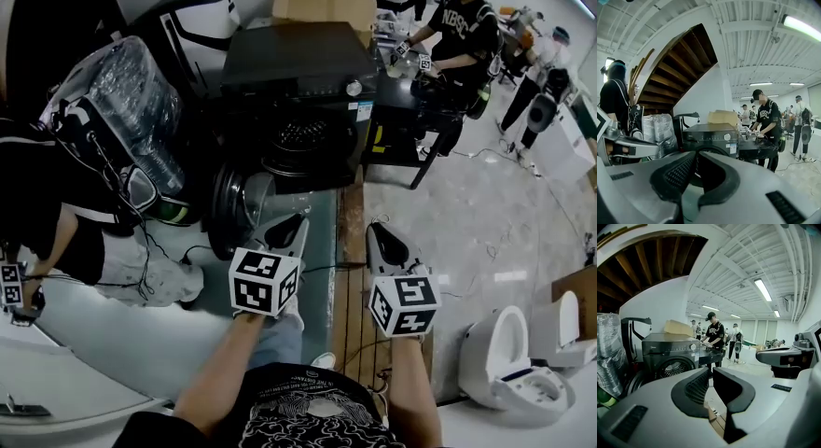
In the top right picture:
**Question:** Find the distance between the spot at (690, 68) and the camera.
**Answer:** About 1.57 m from the camera.

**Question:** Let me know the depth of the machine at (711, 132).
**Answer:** The machine at (711, 132) sits about 0.68 m away.

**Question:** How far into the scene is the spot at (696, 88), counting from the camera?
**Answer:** I'd estimate 2.00 m.

